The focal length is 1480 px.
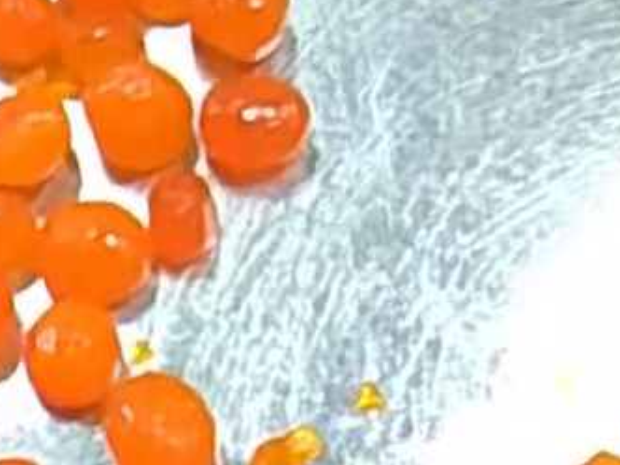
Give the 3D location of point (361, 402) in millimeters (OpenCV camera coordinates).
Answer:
(14, 48, 418)

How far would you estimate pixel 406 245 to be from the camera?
0.44 metres

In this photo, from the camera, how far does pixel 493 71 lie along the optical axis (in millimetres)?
458

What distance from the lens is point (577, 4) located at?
1.531 ft

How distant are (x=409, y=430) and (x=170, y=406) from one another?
0.07 m

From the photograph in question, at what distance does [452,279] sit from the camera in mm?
435

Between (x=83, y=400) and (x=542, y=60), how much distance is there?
0.569ft

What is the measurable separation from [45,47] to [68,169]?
4.1 cm

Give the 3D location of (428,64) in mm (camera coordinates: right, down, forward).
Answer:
(36, -51, 458)

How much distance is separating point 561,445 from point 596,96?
10.9 centimetres

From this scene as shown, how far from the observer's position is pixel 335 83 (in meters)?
0.45

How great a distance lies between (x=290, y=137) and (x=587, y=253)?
9.2cm

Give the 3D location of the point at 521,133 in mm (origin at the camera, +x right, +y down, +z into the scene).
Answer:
(63, -30, 452)

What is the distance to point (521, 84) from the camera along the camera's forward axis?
45.7 centimetres

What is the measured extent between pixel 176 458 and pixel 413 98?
0.14 m

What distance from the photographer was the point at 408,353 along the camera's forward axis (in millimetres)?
425

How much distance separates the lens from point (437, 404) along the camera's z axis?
419mm

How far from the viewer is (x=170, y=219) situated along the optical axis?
0.43m
